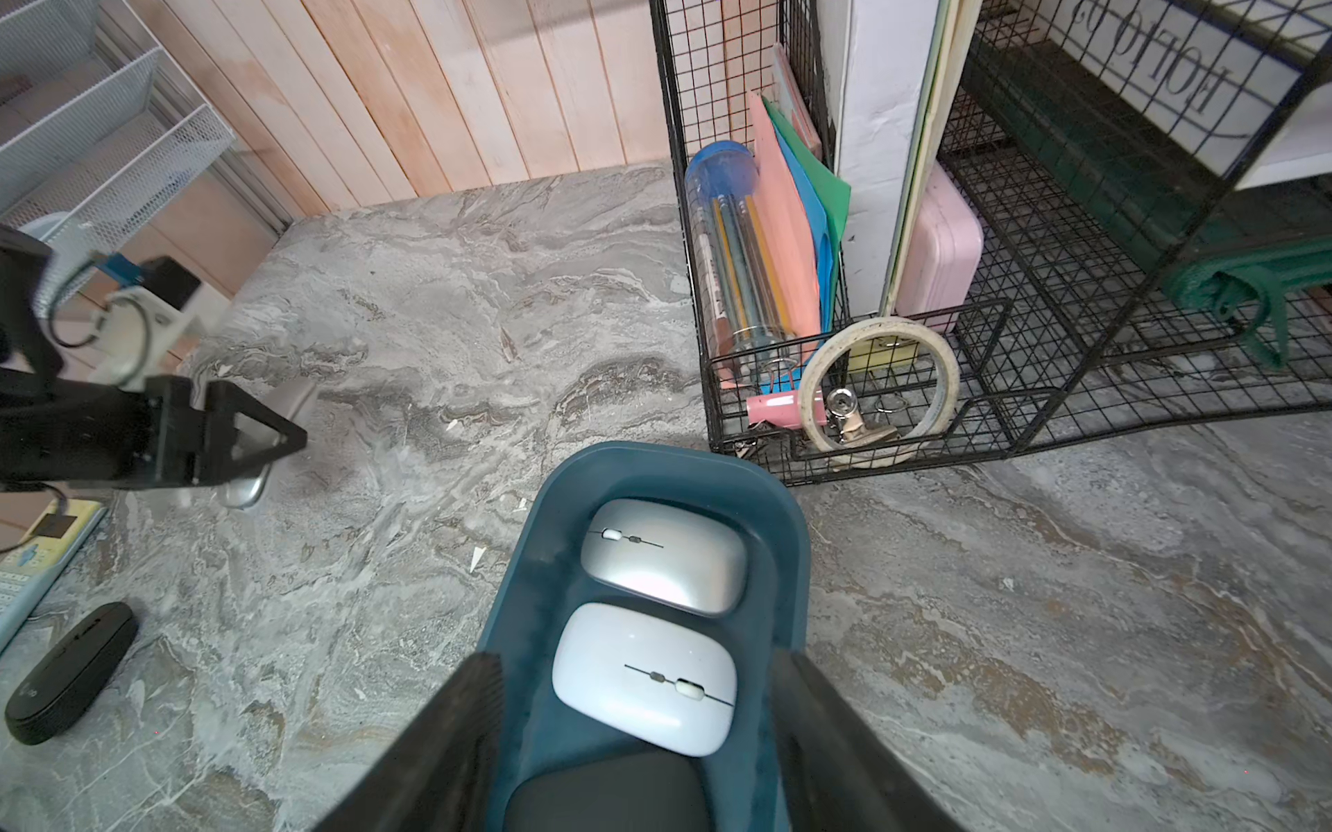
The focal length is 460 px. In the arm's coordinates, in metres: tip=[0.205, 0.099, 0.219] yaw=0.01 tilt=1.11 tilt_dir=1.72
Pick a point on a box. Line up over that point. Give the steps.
Box: at (669, 460)
Spot straight below the gripper: (742, 736)
Error right in the image ≈ -0.024 m
Error up in the image ≈ 0.133 m
Image right, in the arm's axes = (cos(yaw), sin(yaw)) = (cos(0.01), sin(0.01)) = (1.000, 0.010)
Image up, in the arm's axes = (-sin(yaw), cos(yaw)) = (-0.010, 1.000)
Move = error right · image right + error up · image up = -0.024 · (1.000, 0.010) + 0.133 · (-0.010, 1.000) = (-0.025, 0.133) m
Goal = tip + move = (0.205, 0.099) + (-0.025, 0.133) = (0.180, 0.232) m
Length of the move = √((-0.025)² + 0.133²) = 0.135 m
Lined up before moving (within 0.02 m)? 0.135 ≥ 0.02, so no
